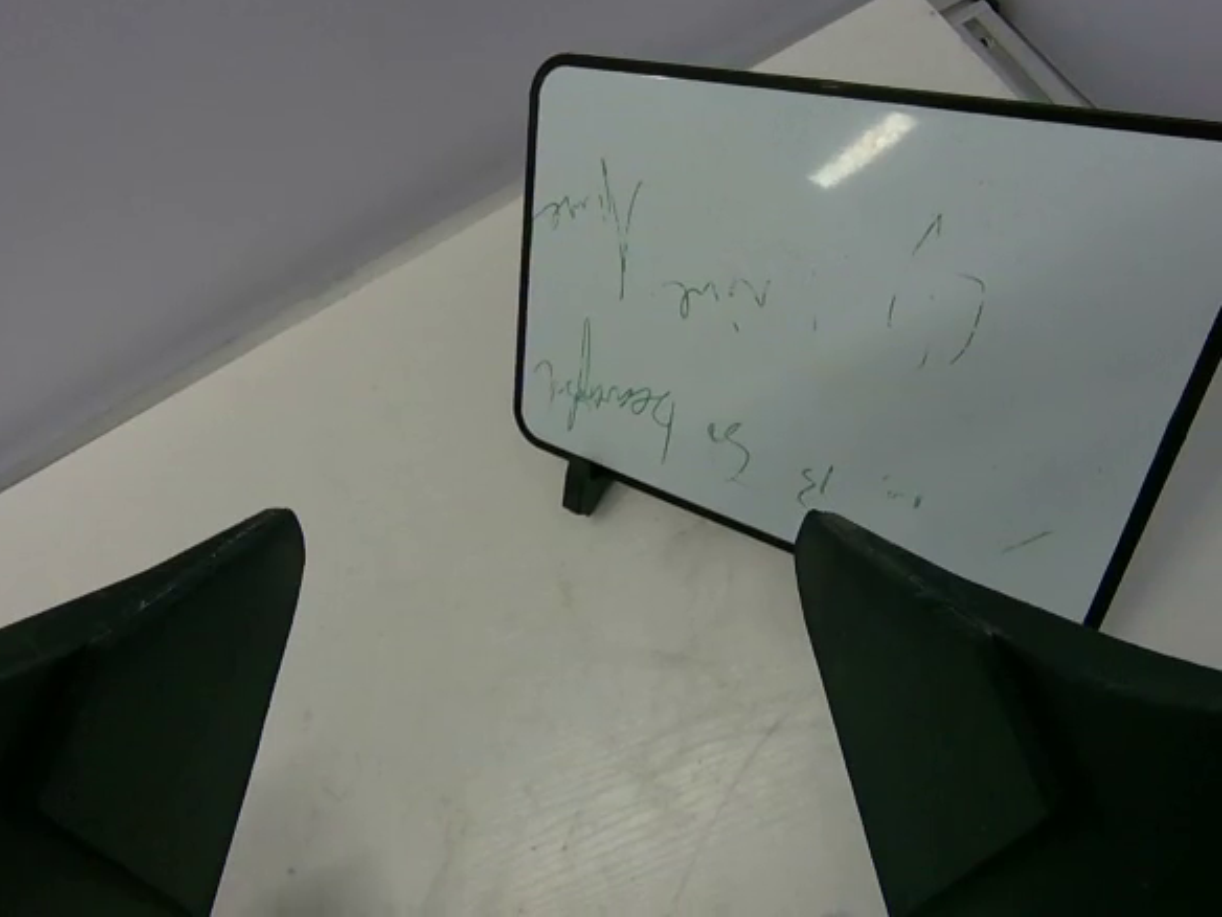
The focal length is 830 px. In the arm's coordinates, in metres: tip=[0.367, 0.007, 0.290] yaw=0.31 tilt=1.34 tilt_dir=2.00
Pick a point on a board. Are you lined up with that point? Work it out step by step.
Board: at (902, 310)
Spot straight below the gripper: (803, 692)
Error right in the picture ≈ 0.073 m
Error up in the picture ≈ 0.132 m
Picture right, in the arm's axes = (cos(yaw), sin(yaw)) = (cos(0.31), sin(0.31)) = (0.952, 0.305)
Picture up, in the arm's axes = (-sin(yaw), cos(yaw)) = (-0.305, 0.952)
Move = error right × picture right + error up × picture up = 0.073 × (0.952, 0.305) + 0.132 × (-0.305, 0.952) = (0.029, 0.148) m
Goal = tip + move = (0.367, 0.007) + (0.029, 0.148) = (0.396, 0.155) m
Length of the move = √(0.029² + 0.148²) = 0.151 m
Lined up (within 0.02 m)? 0.151 ≥ 0.02, so no
